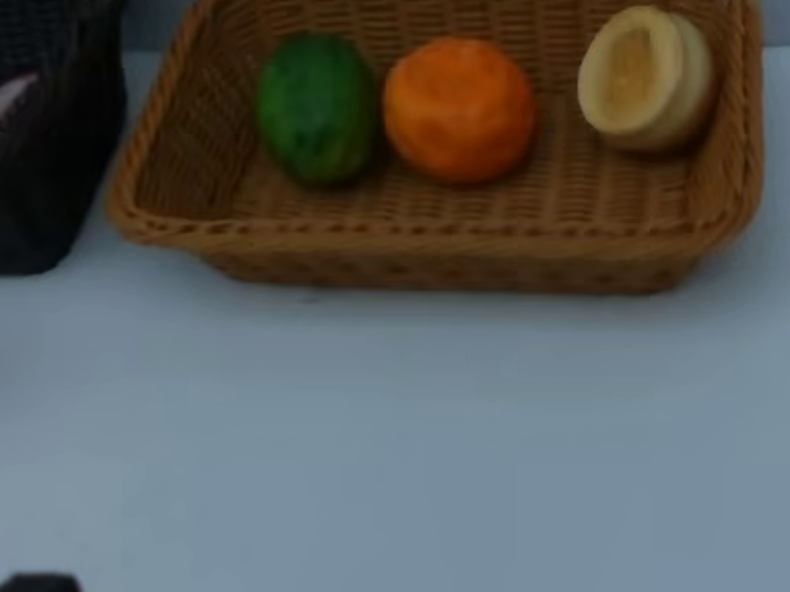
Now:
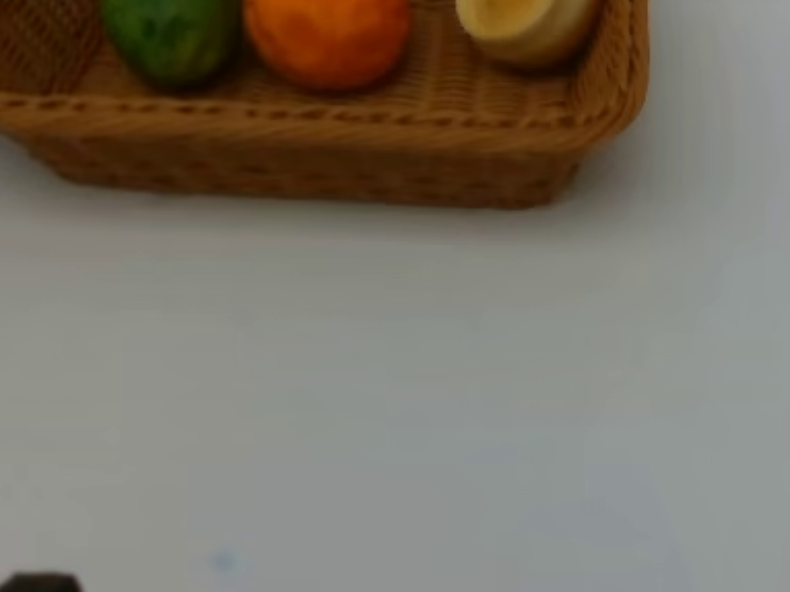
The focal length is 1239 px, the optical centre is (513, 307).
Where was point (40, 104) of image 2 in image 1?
[209, 228]
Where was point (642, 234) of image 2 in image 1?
[762, 317]
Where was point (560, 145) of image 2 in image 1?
[680, 251]
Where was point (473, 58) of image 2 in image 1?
[596, 145]
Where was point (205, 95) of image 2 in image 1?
[352, 198]
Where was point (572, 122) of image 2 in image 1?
[691, 228]
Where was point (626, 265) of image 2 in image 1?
[747, 350]
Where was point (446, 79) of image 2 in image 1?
[572, 166]
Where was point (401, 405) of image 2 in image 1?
[539, 496]
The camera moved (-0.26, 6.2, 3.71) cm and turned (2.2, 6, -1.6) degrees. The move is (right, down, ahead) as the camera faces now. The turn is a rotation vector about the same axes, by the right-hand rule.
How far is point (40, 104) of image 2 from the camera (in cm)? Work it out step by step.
Match in image 1: (209, 228)
Lens distortion: small
Without the rotation = (209, 228) rotated by (-2.2, -6, 1.6) degrees = (70, 263)
Disparity in y = 263 - 104 = 159 px
Pixels from centre = 263 - 307 = -44 px
Depth = (focal length * move down - pixels from centre * move ahead) / disparity = (1239 * 6.2 - (-44) * 3.71) / 159 = (7681.8 - (-163.24)) / 159 = 7845.04 / 159 = 49.3 cm
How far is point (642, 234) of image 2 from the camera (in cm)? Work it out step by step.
Match in image 1: (762, 317)
Lens distortion: small
Without the rotation = (762, 317) rotated by (-2.2, -6, 1.6) degrees = (628, 369)
Disparity in y = 369 - 234 = 135 px
Pixels from centre = 369 - 307 = 62 px
Depth = (focal length * move down - pixels from centre * move ahead) / disparity = (1239 * 6.2 - 62 * 3.71) / 135 = (7681.8 - 230.02) / 135 = 7451.78 / 135 = 55.2 cm
